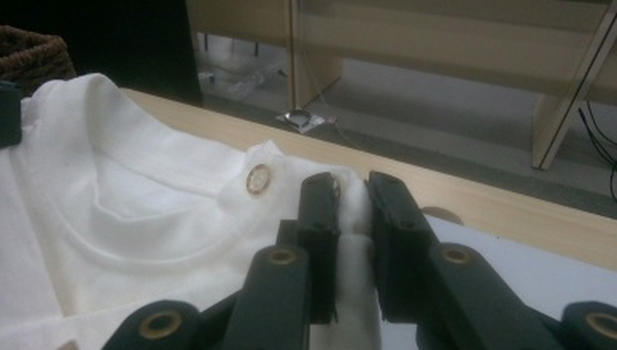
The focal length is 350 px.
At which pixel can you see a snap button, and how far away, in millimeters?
[258,178], 135 millimeters

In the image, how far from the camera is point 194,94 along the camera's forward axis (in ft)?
4.587

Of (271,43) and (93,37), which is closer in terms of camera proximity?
(93,37)

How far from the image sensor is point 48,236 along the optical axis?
0.433ft

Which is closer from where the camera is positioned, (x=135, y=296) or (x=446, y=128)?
(x=135, y=296)

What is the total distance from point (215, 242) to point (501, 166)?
5.310ft

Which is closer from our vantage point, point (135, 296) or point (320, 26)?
point (135, 296)

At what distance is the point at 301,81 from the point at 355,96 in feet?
1.243

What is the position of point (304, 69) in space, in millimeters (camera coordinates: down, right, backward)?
(-550, -19, -1805)

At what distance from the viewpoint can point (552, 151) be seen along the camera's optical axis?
54.82 inches

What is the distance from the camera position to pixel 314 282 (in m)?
0.077

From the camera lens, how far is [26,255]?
0.126 metres

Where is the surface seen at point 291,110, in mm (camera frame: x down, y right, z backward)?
(-341, -87, -1840)

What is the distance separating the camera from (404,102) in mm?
1967

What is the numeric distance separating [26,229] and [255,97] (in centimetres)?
194.6

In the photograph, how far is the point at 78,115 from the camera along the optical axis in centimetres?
15.6

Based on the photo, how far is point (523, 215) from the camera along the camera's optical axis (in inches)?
13.11

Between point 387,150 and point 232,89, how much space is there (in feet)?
3.427
